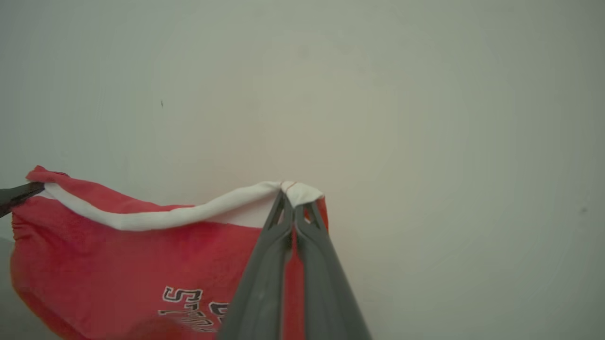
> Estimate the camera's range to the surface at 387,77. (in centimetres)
about 30 cm
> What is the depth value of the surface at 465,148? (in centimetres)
about 29 cm
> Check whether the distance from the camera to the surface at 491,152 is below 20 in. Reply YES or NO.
YES
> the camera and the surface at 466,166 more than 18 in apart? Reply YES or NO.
NO
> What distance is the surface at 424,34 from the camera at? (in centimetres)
about 28 cm
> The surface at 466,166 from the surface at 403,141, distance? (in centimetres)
about 9 cm
